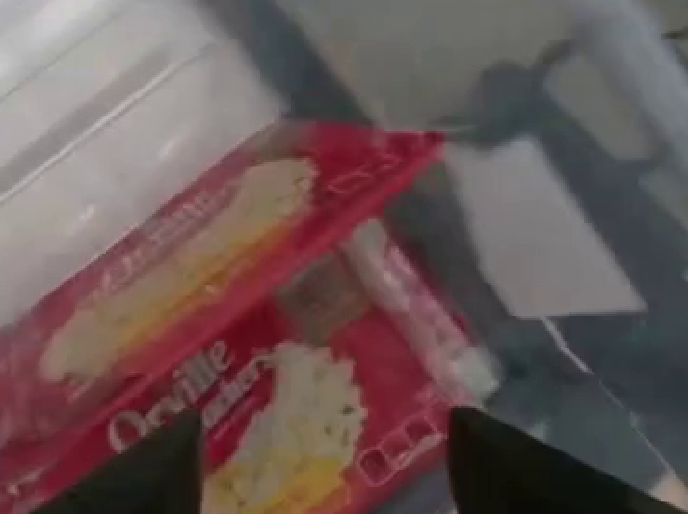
### Would the hand remain short of the packet located at <224, 389> following a 9 in forward move along its axis?
No.

### Is the robot's tool lined up with the packet located at <224, 389>, allowing 0.78 in of error?
No.

